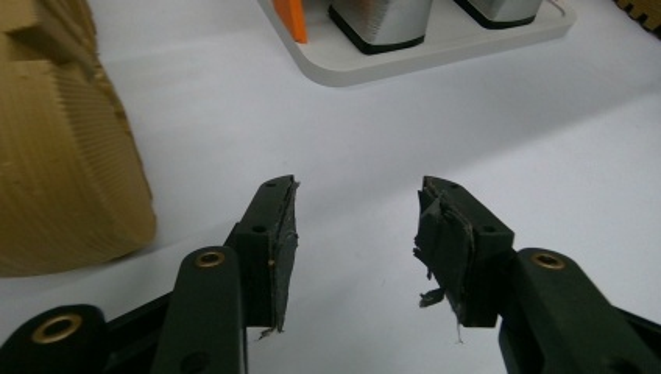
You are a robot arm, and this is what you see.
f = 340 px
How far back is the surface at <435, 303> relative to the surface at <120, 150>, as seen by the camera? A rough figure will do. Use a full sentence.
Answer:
The front-to-back separation from the surface at <120, 150> back to the surface at <435, 303> is 3 centimeters.
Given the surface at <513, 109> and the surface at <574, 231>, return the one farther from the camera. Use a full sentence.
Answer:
Of the surface at <513, 109> and the surface at <574, 231>, the more distant from the viewpoint is the surface at <513, 109>.
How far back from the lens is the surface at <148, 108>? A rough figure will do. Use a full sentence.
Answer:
The surface at <148, 108> has a depth from the camera of 17 centimeters.
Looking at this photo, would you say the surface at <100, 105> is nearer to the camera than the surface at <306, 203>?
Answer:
yes
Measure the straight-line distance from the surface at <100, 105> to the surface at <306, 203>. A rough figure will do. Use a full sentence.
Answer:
A string stretched from the surface at <100, 105> to the surface at <306, 203> would measure 9 centimeters.
